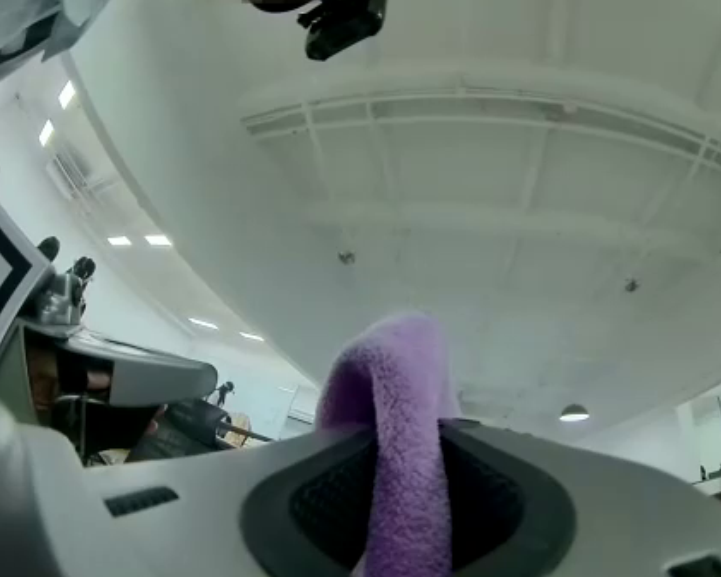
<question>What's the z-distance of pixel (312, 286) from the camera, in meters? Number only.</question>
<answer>3.860</answer>
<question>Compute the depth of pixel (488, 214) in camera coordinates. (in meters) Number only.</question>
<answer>2.490</answer>
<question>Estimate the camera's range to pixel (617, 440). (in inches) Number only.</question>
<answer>120.0</answer>
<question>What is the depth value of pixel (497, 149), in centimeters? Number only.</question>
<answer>195.1</answer>
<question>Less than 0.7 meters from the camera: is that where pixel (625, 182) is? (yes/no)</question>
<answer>no</answer>
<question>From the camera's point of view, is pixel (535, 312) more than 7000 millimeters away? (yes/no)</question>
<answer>no</answer>
